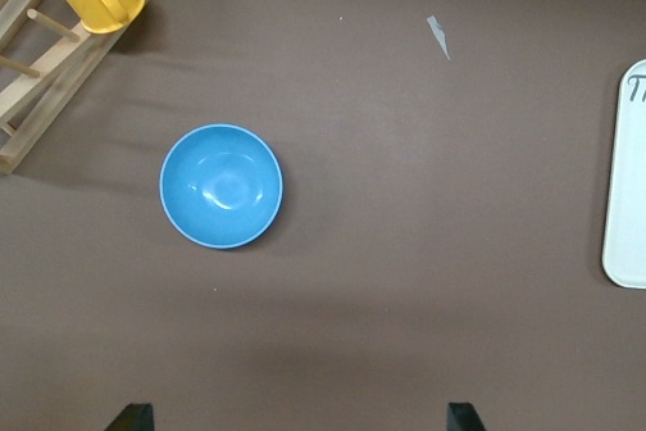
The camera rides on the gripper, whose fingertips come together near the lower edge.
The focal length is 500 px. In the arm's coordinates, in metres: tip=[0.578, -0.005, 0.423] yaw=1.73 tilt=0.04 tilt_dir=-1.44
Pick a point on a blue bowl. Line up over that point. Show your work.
Blue bowl: pixel (222, 182)
Going straight down, the gripper lands at: (338, 247)
Error right in the image ≈ -0.133 m
Error up in the image ≈ 0.079 m
Image right, in the arm's axes = (cos(yaw), sin(yaw)) = (cos(1.73), sin(1.73)) = (-0.159, 0.987)
Image up, in the arm's axes = (-sin(yaw), cos(yaw)) = (-0.987, -0.159)
Move = error right × image right + error up × image up = -0.133 × (-0.159, 0.987) + 0.079 × (-0.987, -0.159) = (-0.057, -0.144) m
New position = tip + move = (0.578, -0.005) + (-0.057, -0.144) = (0.521, -0.149) m
Length of the move = √((-0.057)² + (-0.144)²) = 0.155 m
Already lined up (within 0.02 m)? 0.155 ≥ 0.02, so no
